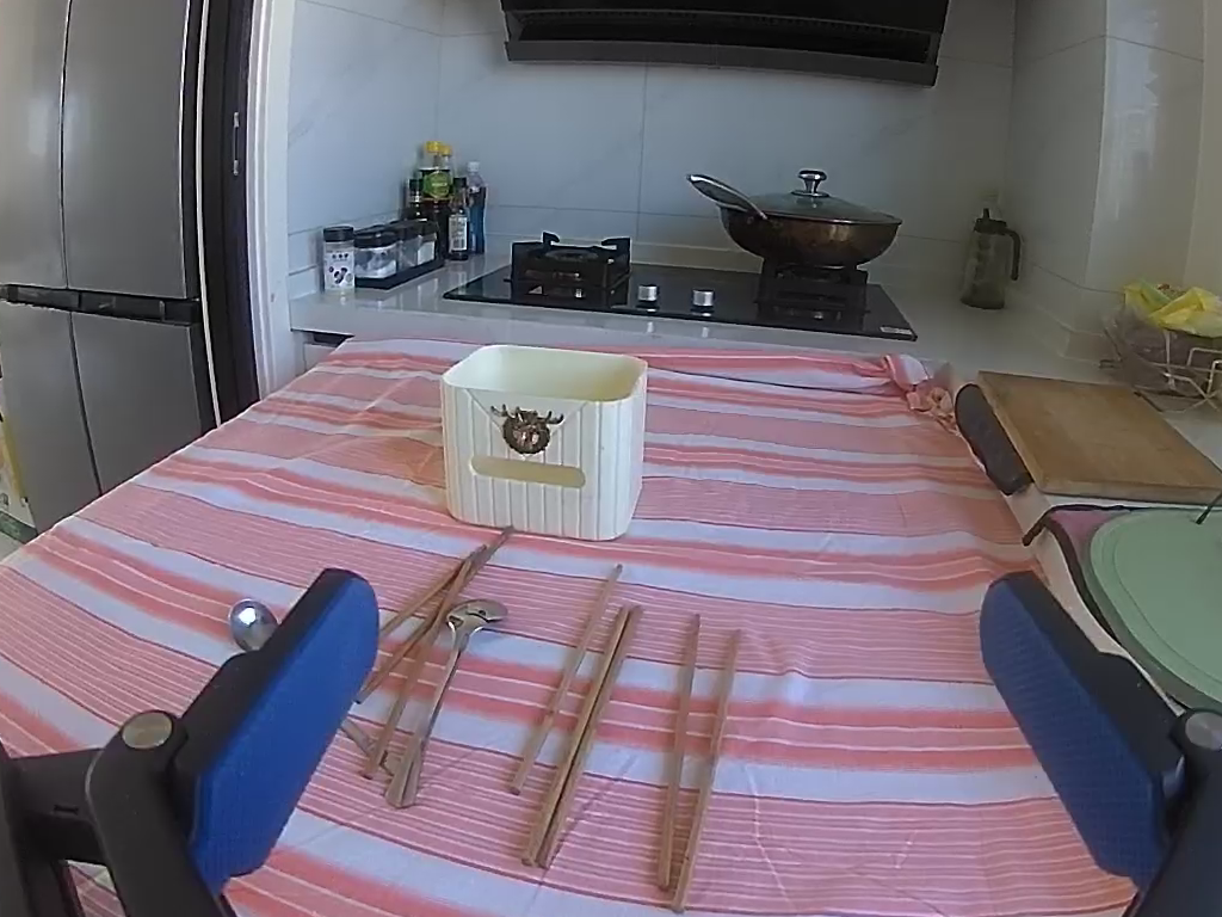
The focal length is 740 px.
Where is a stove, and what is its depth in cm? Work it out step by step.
Location: (566, 276)
Endpoints: (510, 267), (892, 300)
Apparent span = √((892 - 510)² + (300 - 267)²) = 383 px
Physical span ≈ 69.6 cm
Depth = focal length · physical span / apparent span = 740 · 69.6 / 383 = 134.5 cm
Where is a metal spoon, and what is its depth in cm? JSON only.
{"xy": [473, 615], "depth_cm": 47.1}
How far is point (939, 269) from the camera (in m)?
1.491
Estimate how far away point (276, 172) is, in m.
1.005
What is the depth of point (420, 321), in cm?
105.4
